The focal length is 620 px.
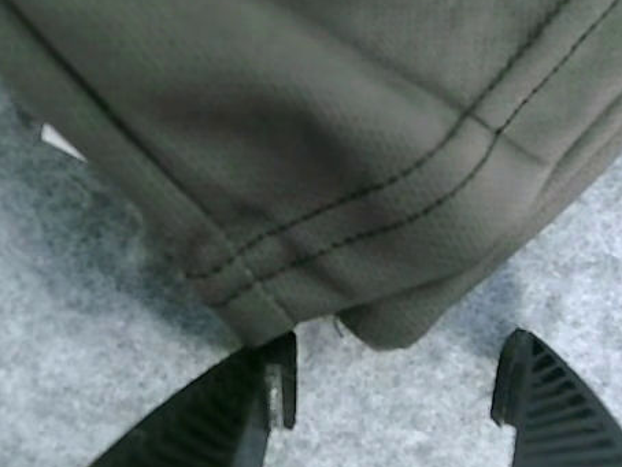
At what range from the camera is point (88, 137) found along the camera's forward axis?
10.5cm

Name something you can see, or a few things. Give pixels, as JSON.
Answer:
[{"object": "small white tag", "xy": [62, 141]}]

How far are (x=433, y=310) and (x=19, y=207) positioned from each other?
0.080m

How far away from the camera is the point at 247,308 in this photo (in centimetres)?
10.9

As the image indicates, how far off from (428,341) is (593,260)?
0.118 ft

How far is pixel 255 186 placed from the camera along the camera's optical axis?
0.103 metres

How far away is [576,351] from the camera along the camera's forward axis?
0.399ft

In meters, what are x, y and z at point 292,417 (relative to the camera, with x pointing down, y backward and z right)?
(0.033, -0.113, -0.003)

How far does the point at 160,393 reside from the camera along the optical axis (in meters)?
0.130

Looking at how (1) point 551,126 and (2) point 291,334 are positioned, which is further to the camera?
(2) point 291,334

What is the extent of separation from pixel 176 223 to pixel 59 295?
3.5 centimetres

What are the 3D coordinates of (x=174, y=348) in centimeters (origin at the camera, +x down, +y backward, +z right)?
(2.3, -12.8, -2.7)

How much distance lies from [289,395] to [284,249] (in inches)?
1.06

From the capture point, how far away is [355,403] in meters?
0.124

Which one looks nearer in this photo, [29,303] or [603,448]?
[603,448]

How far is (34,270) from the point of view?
12.5 cm

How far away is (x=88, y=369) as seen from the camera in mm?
129
